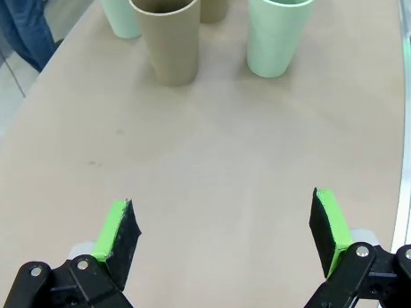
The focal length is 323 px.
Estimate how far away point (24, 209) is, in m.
0.398
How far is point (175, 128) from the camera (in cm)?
48.3
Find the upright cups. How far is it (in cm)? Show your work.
Position in the image: (165, 24)
Edges: (140, 26), (198, 28)
Size in pixels = √((198 − 140)² + (28 − 26)²) = 58 px
Real size ≈ 8.0 cm
Distance = focal length × real size / size in pixels = 323 × 8.0 / 58 = 44.6 cm
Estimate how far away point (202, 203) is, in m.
0.422
